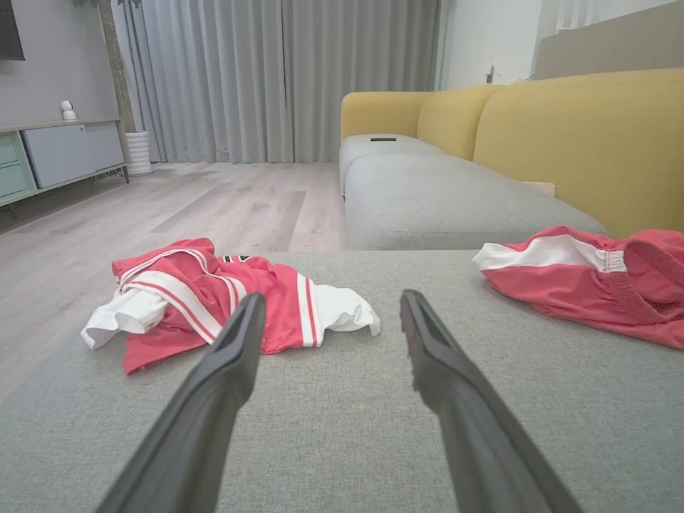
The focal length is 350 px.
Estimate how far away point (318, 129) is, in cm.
374.0
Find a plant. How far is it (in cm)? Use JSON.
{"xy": [117, 65], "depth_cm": 290.8}
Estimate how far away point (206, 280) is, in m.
0.342
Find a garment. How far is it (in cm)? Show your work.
Pixel: (642, 287)
Endpoints: (604, 329), (628, 237)
Apparent size = √((628 - 604)² + (329 - 237)²) = 95 px
True size ≈ 8.9 cm
Depth = focal length · true size / apparent size = 350 · 8.9 / 95 = 32.8 cm
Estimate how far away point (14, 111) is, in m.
2.180
